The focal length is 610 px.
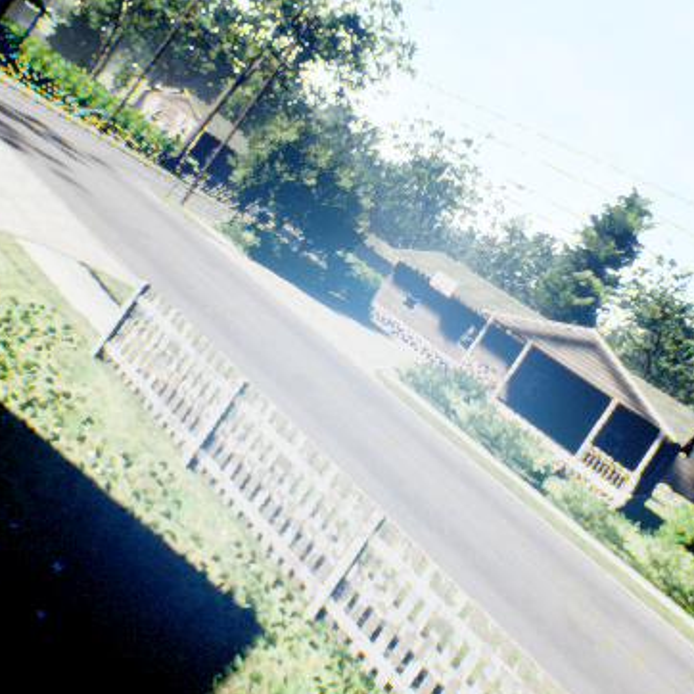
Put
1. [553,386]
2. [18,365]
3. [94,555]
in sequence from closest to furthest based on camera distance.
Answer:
[94,555]
[18,365]
[553,386]

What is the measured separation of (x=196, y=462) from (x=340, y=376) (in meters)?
10.5

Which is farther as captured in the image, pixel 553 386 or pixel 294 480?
pixel 553 386

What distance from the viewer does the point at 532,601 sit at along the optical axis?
11.4 metres

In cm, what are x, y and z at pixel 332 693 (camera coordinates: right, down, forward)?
(-8, 311, 609)

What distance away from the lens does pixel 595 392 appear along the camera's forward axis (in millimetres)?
33200

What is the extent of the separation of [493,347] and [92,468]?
32.0 meters

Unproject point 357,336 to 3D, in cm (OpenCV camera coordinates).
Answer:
(63, -60, 2938)

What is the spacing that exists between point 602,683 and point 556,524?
333 inches

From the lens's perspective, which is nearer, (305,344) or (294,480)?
(294,480)

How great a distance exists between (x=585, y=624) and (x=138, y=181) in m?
27.6

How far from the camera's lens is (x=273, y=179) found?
1198 inches

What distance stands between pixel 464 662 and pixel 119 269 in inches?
450

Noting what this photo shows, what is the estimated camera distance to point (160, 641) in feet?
17.9

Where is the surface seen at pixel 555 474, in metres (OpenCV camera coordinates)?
(9.82, 5.89, 28.52)

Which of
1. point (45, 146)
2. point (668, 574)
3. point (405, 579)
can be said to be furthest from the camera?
point (45, 146)

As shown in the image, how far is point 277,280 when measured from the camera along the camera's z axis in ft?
96.9

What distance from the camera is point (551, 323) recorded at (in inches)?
1170

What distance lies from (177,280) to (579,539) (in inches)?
538

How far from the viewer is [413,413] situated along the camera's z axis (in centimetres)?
2036

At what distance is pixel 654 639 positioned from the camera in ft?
45.9

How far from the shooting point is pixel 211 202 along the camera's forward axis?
46.3 metres

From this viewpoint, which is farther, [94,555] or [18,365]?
[18,365]
